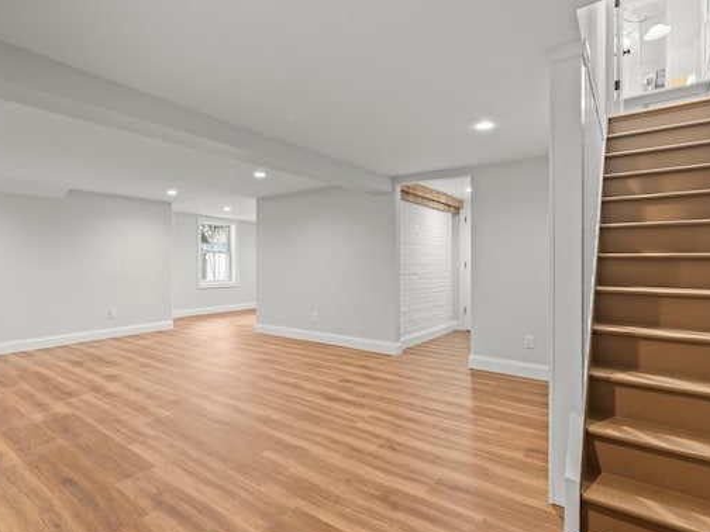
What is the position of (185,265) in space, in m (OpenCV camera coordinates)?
(-3.91, -0.01, 8.68)

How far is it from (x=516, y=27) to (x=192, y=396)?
367 cm

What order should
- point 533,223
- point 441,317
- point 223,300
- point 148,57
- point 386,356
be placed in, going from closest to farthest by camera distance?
point 148,57
point 533,223
point 386,356
point 441,317
point 223,300

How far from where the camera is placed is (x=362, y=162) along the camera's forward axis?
4.45 meters

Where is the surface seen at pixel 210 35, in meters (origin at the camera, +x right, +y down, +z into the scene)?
(-0.73, -1.15, 1.92)

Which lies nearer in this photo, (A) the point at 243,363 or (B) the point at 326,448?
(B) the point at 326,448

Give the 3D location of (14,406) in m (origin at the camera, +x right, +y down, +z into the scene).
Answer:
(-2.99, 1.23, 3.25)

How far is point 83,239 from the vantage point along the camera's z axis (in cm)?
604

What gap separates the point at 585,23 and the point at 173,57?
2257 millimetres

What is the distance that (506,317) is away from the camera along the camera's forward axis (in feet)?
14.7

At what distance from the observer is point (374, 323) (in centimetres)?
542

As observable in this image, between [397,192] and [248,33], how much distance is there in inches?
140

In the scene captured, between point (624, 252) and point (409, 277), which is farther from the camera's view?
point (409, 277)

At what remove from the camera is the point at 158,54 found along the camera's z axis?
206 cm

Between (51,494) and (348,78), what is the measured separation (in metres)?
2.91

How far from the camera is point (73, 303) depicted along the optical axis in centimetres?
591

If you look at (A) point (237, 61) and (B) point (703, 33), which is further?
(B) point (703, 33)

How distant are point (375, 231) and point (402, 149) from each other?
165 centimetres

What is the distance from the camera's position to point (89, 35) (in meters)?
1.89

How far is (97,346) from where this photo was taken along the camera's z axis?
5.61 meters

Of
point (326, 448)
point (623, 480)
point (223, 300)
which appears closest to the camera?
point (623, 480)

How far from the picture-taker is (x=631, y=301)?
224 cm

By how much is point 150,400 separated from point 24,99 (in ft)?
8.22
